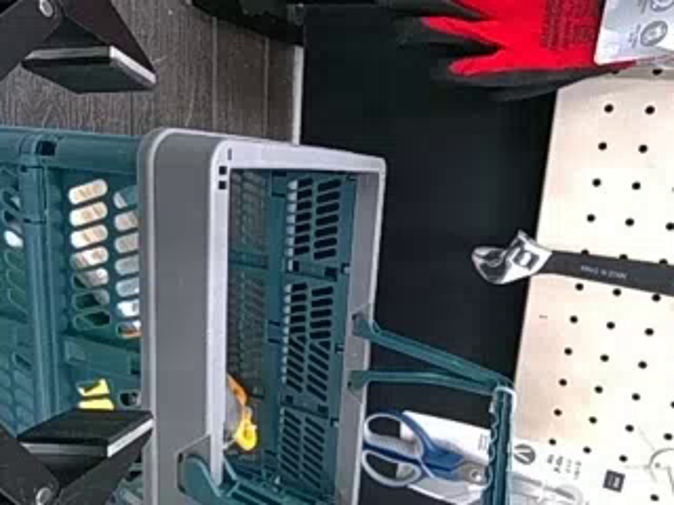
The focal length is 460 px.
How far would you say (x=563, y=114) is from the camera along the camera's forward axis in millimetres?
419

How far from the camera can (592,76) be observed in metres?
0.381

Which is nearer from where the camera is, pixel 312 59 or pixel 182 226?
pixel 182 226

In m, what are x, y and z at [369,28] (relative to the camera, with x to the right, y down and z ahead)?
(0.039, -0.261, 0.525)

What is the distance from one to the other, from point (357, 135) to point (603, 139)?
270 mm

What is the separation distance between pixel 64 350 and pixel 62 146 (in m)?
0.099

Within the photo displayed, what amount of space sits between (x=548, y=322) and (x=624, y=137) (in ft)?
0.649

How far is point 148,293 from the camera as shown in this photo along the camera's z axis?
19.9cm

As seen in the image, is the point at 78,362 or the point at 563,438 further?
the point at 563,438

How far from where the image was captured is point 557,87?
1.338 feet

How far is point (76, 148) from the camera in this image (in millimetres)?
205

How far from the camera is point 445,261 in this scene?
0.529 meters

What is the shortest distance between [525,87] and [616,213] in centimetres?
14.9

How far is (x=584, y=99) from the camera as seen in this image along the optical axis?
411mm

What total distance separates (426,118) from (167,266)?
1.296ft

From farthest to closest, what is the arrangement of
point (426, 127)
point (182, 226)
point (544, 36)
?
point (426, 127) > point (544, 36) > point (182, 226)

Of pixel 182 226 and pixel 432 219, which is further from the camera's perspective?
pixel 432 219

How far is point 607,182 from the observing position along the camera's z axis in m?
0.414

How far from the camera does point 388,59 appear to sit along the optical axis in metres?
0.521

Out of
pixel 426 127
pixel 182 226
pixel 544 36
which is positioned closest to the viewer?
pixel 182 226

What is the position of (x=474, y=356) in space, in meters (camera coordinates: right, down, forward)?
(0.166, 0.125, 0.536)

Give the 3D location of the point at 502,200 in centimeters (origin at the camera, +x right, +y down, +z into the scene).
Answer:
(18.3, -5.7, 49.0)

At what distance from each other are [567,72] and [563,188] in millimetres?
113
